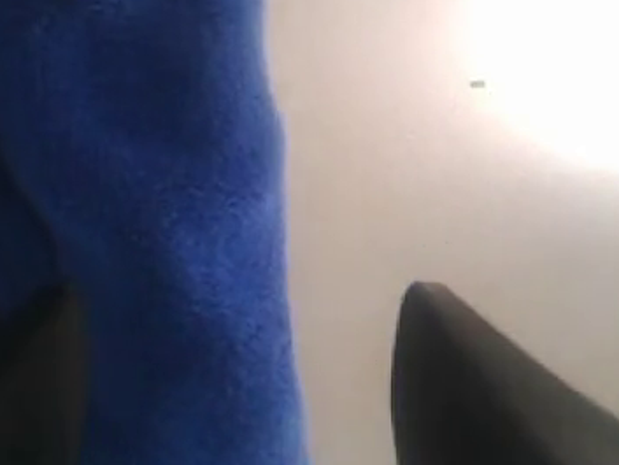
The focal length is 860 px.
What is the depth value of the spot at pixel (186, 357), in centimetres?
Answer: 16.0
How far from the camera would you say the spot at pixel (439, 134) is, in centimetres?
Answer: 27.5
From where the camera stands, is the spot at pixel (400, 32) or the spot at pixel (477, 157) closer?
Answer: spot at pixel (400, 32)
